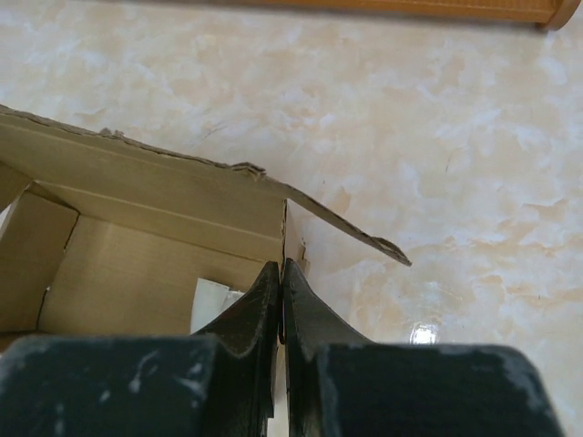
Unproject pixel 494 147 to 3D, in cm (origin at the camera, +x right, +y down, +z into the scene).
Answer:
(14.4, -5.2, 25.1)

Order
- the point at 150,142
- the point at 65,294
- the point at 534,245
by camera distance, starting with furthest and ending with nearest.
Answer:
the point at 150,142 > the point at 65,294 > the point at 534,245

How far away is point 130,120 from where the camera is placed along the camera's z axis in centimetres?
28.6

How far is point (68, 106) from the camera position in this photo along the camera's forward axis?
296 mm

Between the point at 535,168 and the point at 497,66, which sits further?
the point at 497,66

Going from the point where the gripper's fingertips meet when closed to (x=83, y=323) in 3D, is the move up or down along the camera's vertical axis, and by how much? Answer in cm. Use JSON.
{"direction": "down", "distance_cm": 5.1}

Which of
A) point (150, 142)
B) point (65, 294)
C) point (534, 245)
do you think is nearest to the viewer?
point (534, 245)

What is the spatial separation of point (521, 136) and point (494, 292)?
0.375 ft

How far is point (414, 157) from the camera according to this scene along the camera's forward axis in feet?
0.839

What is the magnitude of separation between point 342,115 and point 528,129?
133mm

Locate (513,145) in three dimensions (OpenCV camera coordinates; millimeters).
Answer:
(157, -54, 251)

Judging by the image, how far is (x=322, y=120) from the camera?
0.884 feet

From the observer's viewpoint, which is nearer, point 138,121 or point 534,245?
point 534,245

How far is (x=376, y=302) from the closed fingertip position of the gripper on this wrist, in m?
0.109

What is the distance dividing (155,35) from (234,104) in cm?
10.2

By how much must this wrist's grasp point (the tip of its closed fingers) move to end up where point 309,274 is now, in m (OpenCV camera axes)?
(0.016, 0.016, 0.094)

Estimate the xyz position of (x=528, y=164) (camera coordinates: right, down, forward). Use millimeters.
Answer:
(165, -40, 246)

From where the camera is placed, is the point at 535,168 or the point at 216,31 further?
the point at 216,31

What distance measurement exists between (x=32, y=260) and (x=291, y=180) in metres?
0.185

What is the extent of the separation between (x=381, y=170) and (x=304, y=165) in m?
0.055

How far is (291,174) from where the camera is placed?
0.262 metres

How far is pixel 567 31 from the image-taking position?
267mm

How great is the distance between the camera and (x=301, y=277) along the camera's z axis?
12.5 cm

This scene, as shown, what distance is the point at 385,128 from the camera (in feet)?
0.863

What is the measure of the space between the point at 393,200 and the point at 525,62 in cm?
14.9

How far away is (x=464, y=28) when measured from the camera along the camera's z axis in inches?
10.88

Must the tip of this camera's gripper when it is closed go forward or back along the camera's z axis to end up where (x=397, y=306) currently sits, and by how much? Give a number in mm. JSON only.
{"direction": "forward", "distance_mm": 84}
